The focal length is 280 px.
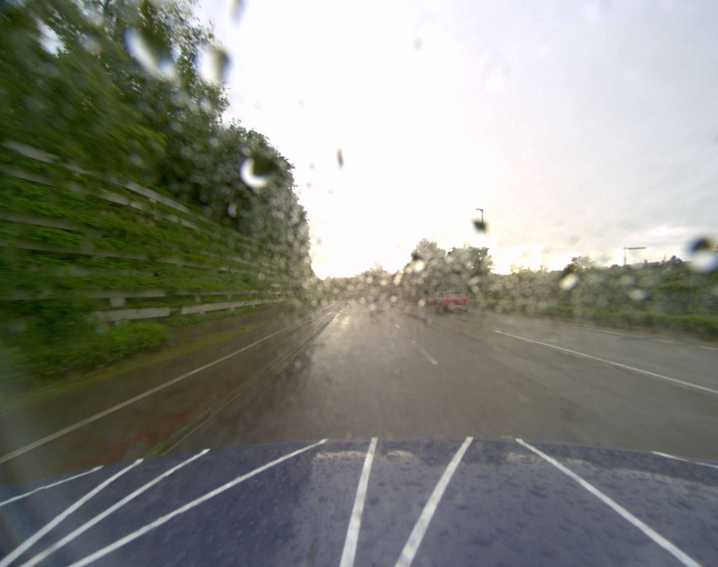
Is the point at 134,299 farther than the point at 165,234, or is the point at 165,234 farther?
the point at 165,234

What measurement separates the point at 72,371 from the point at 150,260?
4.22m

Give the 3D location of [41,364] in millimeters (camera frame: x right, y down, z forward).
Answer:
(-5266, 1366, 4982)

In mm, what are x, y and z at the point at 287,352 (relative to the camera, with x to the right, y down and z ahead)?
(-1855, 1850, 7530)

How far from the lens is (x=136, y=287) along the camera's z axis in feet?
25.6

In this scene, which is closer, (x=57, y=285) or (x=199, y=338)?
(x=57, y=285)

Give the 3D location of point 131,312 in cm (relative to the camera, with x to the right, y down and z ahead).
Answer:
(-595, 79, 780)

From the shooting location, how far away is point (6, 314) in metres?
5.24

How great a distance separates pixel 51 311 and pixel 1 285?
89cm

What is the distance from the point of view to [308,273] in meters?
38.2

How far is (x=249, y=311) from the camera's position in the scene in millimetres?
14172

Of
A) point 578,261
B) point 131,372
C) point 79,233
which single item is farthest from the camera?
point 578,261

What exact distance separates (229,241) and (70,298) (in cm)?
902

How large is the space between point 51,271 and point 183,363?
3393mm

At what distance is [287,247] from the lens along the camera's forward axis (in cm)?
3148

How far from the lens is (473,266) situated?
3047 cm

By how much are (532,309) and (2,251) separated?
1912cm

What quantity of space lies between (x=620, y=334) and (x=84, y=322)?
15173 millimetres

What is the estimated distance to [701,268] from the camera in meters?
44.1

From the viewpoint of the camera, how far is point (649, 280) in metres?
46.9

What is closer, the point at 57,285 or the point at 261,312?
the point at 57,285

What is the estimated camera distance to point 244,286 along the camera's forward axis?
14.0 m

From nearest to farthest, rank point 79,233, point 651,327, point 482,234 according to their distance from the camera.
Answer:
point 79,233
point 651,327
point 482,234
